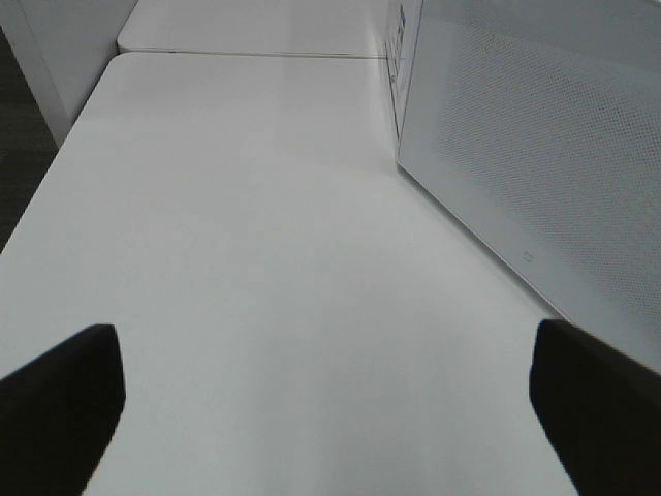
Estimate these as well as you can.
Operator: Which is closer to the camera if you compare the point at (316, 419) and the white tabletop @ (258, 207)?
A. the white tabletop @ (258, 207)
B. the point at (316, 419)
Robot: B.
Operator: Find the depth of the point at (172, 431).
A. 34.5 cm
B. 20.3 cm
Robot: A.
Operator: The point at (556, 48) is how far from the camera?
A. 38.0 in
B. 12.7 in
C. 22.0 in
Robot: B.
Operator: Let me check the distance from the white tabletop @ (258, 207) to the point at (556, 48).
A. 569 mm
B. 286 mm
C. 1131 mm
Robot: B.
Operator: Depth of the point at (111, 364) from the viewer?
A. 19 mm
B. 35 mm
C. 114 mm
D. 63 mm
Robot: C.
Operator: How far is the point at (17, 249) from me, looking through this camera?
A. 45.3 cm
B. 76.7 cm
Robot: A.
